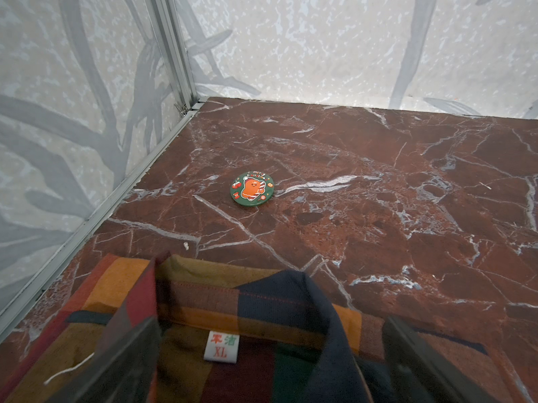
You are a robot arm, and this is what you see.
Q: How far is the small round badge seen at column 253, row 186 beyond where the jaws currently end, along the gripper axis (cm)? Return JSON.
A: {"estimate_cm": 16.9}
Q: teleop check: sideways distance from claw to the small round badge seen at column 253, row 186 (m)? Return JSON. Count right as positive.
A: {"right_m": -0.017}
